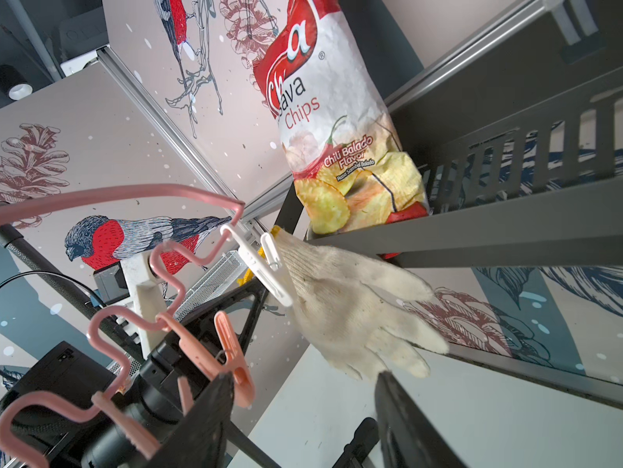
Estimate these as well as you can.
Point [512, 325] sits 43 centimeters from the camera.
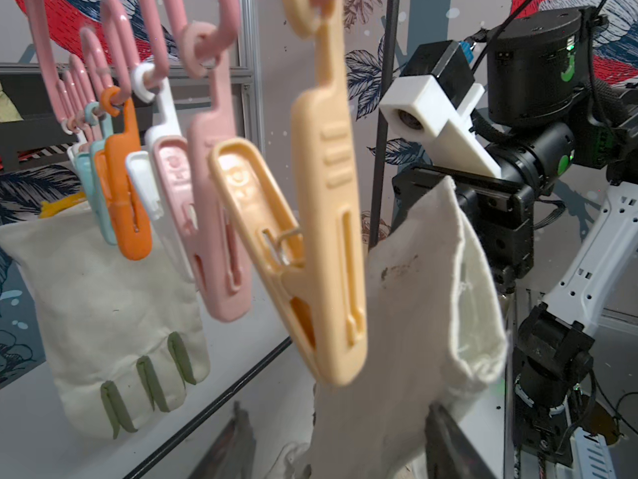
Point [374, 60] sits 75 centimeters from the camera.
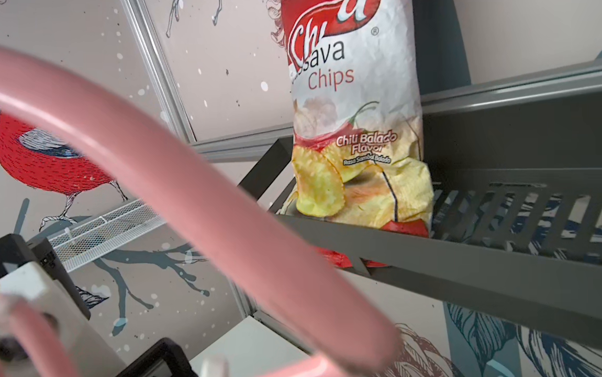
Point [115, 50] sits 73 centimeters from the camera.
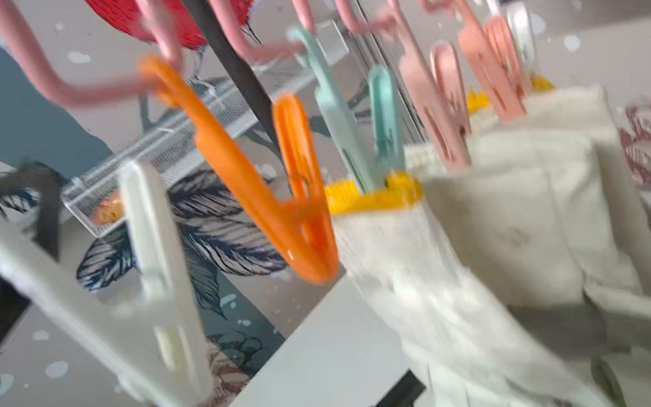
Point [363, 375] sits 59 centimeters from the camera.
